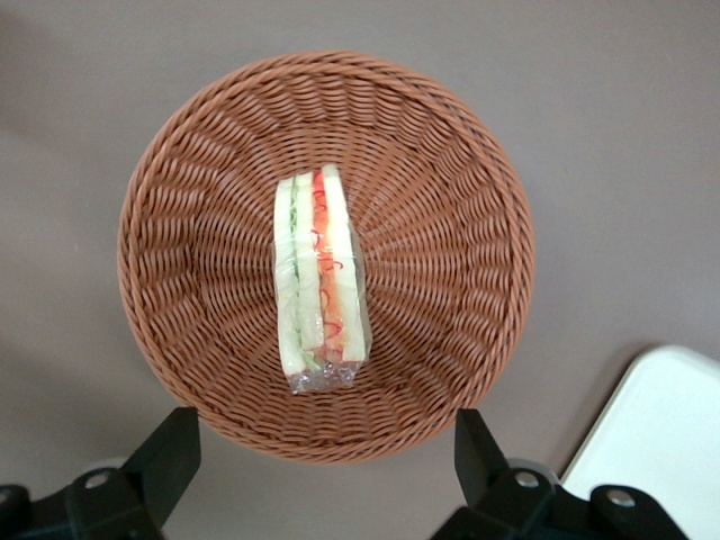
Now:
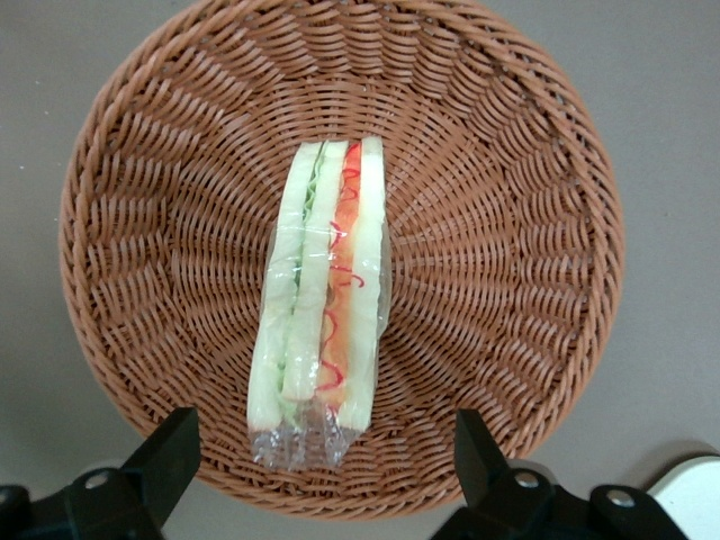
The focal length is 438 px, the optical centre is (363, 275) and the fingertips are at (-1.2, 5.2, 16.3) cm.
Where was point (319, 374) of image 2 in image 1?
[325, 329]
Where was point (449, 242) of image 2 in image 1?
[405, 228]
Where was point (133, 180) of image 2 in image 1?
[163, 236]
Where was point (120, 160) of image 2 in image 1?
[153, 223]
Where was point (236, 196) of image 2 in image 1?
[240, 230]
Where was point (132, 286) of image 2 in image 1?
[177, 315]
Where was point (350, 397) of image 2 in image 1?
[348, 339]
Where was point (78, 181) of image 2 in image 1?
[126, 244]
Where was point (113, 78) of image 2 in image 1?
[138, 166]
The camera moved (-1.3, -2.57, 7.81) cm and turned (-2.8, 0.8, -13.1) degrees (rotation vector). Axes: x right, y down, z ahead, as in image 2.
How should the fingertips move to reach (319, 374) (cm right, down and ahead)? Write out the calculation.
Same point in image 1: (325, 329)
Lens distortion: small
With the camera's turn undone = (325, 329) rotated by (2.8, -0.8, 13.1) degrees = (310, 297)
Shift in y = 297 - 374 = -77 px
Pixels from centre = 297 - 275 = 22 px
Depth = (focal length * move down - pixels from centre * move ahead) / shift = (438 * (-2.57) - 22 * 7.81) / (-77) = (-1125.66 - 171.82) / (-77) = -1297.48 / (-77) = 16.9 cm
Right of the camera = (x - centre x) * depth / focal length = (319 - 363) * 16.9 / 438 = -1.7 cm
Down from the camera = (y - centre y) * depth / focal length = (374 - 275) * 16.9 / 438 = 3.8 cm
From the fingertips = (right, down, depth) - fingertips = (-1.7, 3.8, 16.9) - (-1.2, 5.2, 16.3) = (-0.5, -1.4, 0.6) cm
Would the fingertips close on that exact spot? maybe
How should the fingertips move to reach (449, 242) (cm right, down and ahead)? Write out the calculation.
Same point in image 1: (405, 228)
Lens distortion: small
With the camera's turn undone = (405, 228) rotated by (2.8, -0.8, 13.1) degrees = (411, 217)
Shift in x = 411 - 449 = -38 px
Pixels from centre = 411 - 363 = 48 px
Depth = (focal length * move right - pixels from centre * move ahead) / shift = (438 * (-1.3) - 48 * 7.81) / (-38) = (-569.4 - 374.88) / (-38) = -944.28 / (-38) = 24.8 cm
Right of the camera = (x - centre x) * depth / focal length = (449 - 363) * 24.8 / 438 = 4.9 cm
Down from the camera = (y - centre y) * depth / focal length = (242 - 275) * 24.8 / 438 = -1.9 cm
From the fingertips = (right, down, depth) - fingertips = (4.9, -1.9, 24.8) - (-1.2, 5.2, 16.3) = (6.1, -7.1, 8.5) cm
Would the fingertips close on that exact spot? no
